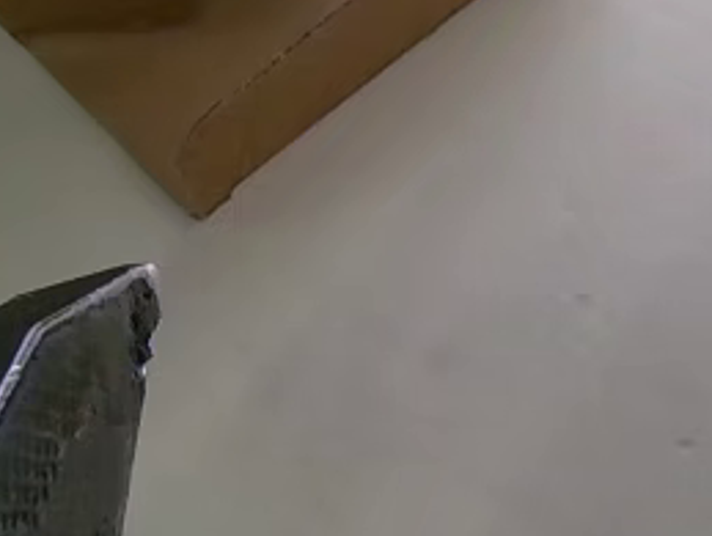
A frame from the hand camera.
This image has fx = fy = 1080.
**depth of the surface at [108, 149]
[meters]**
0.20 meters from the camera.

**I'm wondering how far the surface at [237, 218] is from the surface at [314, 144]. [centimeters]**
2 centimeters

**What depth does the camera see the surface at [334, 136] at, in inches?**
Roughly 8 inches from the viewpoint.

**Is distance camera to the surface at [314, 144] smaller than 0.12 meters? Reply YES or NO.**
NO

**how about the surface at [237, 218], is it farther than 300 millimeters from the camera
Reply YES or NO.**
NO

